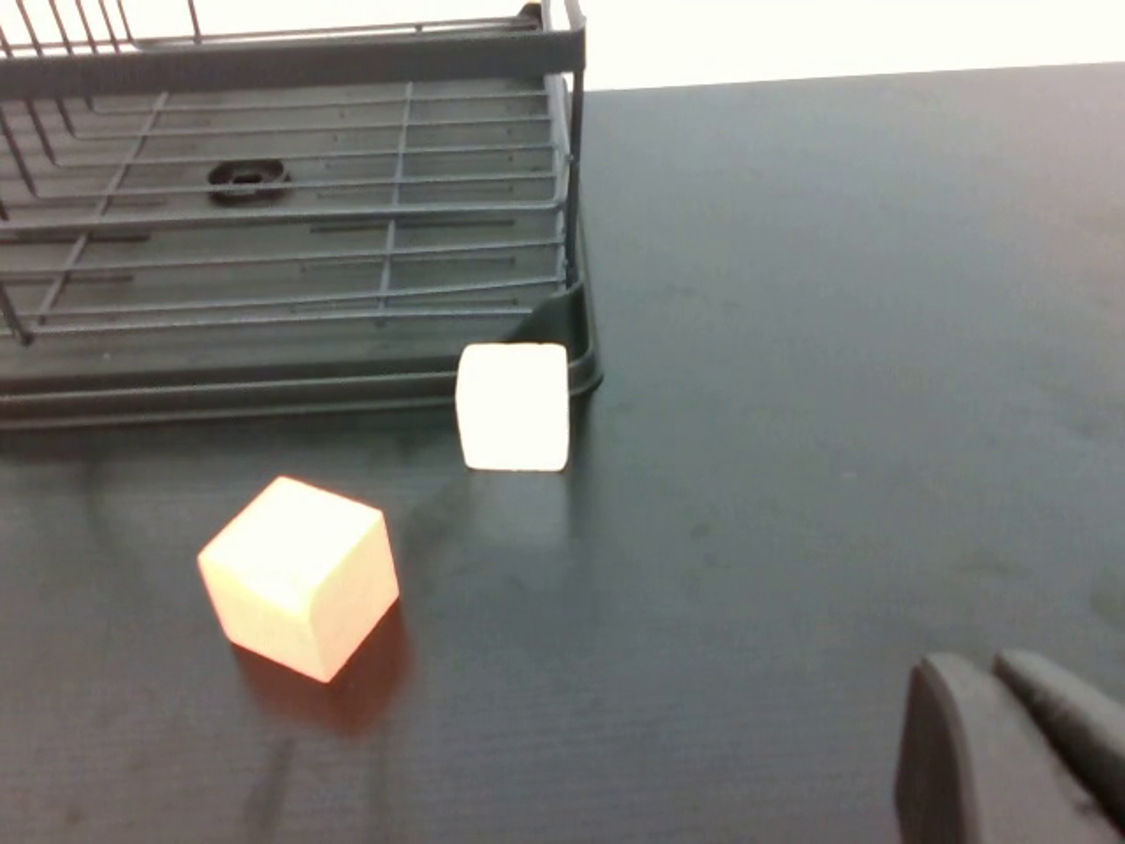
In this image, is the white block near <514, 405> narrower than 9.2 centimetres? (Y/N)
Y

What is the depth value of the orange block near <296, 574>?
29.7 centimetres

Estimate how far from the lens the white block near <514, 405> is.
37.2 centimetres

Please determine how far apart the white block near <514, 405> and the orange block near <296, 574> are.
10.7 centimetres

